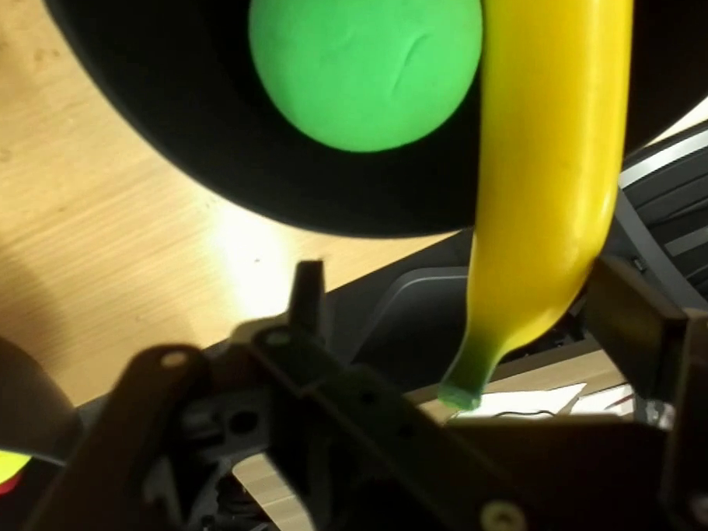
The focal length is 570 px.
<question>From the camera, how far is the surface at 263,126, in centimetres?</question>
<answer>around 15.3 centimetres</answer>
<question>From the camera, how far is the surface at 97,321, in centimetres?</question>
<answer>around 26.9 centimetres</answer>
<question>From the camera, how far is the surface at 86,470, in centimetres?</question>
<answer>around 8.3 centimetres</answer>
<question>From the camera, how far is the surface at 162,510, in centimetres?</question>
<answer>around 8.0 centimetres</answer>
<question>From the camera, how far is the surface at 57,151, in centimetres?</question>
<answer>around 19.4 centimetres</answer>
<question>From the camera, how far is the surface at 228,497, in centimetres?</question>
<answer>around 272.3 centimetres</answer>
